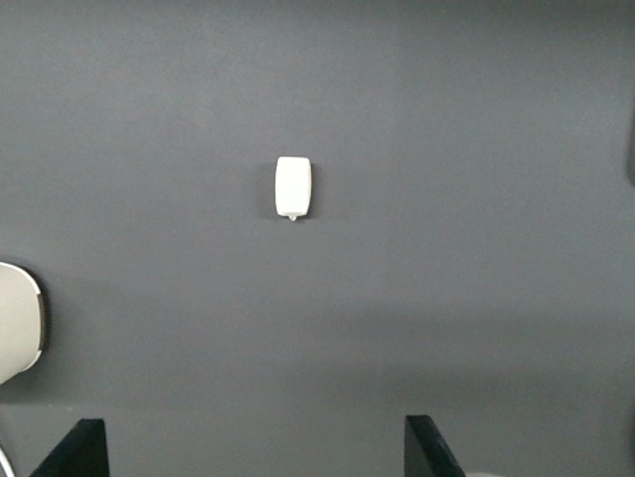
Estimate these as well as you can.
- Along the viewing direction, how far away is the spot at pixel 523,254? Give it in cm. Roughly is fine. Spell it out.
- fifty-nine centimetres
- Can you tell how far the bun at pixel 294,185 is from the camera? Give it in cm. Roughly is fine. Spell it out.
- fifty-five centimetres
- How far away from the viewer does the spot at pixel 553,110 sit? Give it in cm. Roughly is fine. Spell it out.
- fifty-seven centimetres
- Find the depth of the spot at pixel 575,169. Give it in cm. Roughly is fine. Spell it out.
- fifty-eight centimetres
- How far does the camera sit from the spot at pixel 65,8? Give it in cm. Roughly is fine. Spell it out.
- fifty-six centimetres
